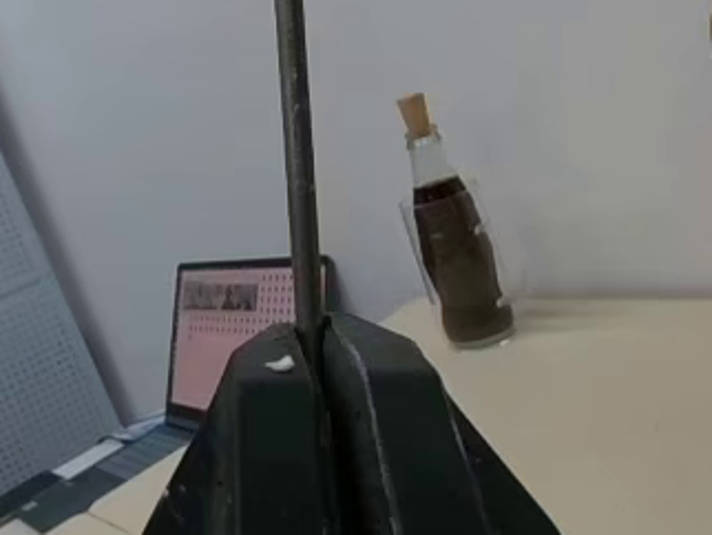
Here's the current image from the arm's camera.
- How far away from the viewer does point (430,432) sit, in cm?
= 7.3
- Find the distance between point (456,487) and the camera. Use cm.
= 6.9
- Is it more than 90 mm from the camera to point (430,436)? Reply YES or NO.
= NO
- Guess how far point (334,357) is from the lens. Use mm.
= 87
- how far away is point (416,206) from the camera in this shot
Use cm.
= 68.1
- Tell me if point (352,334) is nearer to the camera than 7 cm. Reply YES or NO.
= NO
